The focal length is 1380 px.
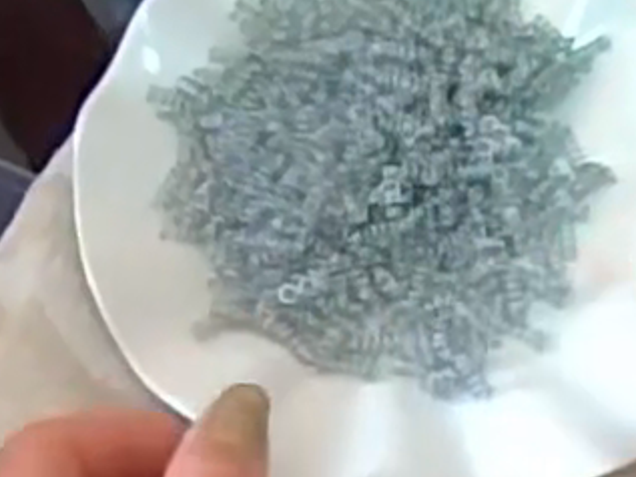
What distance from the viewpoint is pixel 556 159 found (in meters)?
0.408

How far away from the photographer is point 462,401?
1.212 ft

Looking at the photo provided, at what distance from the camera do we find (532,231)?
397 millimetres

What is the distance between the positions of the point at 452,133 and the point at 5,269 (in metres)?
0.133

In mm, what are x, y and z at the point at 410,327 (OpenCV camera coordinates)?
(25, 24, 379)

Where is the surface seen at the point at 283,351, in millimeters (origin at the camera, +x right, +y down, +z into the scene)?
(-9, 30, 374)

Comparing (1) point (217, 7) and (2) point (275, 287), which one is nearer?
(2) point (275, 287)

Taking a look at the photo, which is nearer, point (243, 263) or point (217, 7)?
point (243, 263)

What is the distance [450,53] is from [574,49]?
0.041 metres

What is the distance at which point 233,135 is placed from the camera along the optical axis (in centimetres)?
38.9

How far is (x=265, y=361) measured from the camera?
14.65 inches

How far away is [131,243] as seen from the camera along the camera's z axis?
378 mm

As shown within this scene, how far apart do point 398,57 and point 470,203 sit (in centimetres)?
4.6

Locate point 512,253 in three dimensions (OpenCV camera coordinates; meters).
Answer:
(0.054, 0.004, 0.389)

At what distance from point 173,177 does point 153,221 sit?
15 millimetres

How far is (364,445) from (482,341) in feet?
0.158

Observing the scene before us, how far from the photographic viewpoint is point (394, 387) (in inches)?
14.65

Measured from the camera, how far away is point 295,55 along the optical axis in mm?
400

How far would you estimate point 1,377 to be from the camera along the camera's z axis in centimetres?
37.3

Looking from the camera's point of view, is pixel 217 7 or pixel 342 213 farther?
pixel 217 7

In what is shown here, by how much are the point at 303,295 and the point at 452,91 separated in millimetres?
72
